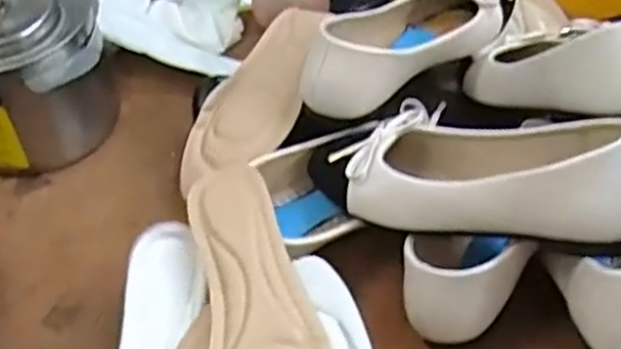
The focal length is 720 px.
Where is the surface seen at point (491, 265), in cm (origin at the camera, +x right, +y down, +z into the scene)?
(10.9, 5.5, 42.6)

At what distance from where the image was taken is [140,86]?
2.176 feet

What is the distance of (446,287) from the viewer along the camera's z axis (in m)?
0.429

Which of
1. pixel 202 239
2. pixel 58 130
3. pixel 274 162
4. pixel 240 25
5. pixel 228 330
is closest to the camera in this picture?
pixel 228 330

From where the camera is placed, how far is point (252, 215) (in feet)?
1.478

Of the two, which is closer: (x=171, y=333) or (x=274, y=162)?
(x=171, y=333)

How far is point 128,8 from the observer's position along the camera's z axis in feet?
2.256

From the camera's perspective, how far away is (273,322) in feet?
1.339

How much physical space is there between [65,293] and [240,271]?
154mm

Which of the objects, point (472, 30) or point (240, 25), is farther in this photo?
point (240, 25)

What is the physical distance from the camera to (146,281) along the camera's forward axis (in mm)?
469

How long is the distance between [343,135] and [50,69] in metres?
0.219

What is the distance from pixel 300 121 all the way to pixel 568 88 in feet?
0.642

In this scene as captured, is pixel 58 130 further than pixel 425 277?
Yes

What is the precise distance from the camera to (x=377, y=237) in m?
0.502

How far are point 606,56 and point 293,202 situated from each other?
0.801 ft

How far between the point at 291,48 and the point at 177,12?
0.563 feet

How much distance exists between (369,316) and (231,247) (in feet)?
0.355

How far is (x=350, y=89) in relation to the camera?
524 millimetres

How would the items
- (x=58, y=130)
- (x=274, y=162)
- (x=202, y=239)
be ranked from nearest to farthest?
(x=202, y=239) < (x=274, y=162) < (x=58, y=130)

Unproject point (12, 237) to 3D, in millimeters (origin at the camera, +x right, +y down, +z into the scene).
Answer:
(-226, 48, 558)

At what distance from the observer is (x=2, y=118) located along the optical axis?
54.6cm

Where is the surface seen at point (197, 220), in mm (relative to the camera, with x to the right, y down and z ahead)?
(-73, 30, 467)
